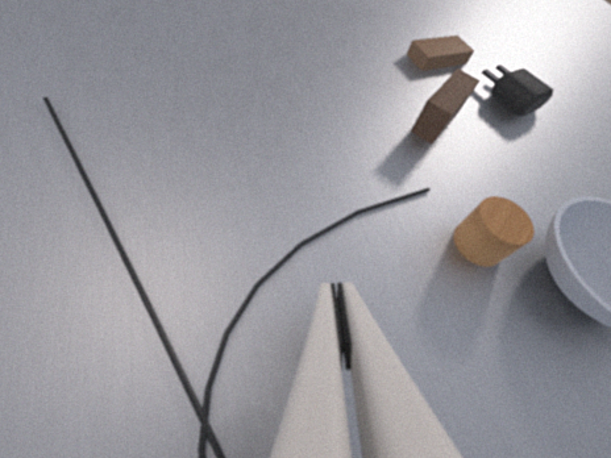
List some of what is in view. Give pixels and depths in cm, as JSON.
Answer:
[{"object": "cylinder", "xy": [493, 230], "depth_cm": 17.8}, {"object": "block", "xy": [444, 105], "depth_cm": 22.9}, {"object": "charger", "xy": [519, 90], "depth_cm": 27.2}]

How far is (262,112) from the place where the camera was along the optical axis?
0.790 feet

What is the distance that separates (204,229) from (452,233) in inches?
5.98

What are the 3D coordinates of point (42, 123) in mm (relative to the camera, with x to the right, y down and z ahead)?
(-163, -66, 207)

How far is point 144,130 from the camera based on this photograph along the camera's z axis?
0.21 m

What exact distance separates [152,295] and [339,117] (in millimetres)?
177

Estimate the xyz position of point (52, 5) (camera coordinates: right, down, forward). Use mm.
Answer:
(-209, -184, 267)

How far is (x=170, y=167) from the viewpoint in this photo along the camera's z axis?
20.4 centimetres

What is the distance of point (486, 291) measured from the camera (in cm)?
19.3

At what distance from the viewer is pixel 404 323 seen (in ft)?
0.58

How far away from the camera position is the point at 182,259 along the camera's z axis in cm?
17.6

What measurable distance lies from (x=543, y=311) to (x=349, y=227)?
122 mm

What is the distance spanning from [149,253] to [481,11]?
468mm

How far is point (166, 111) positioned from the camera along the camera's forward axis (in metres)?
0.23

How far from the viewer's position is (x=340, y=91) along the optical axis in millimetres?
267
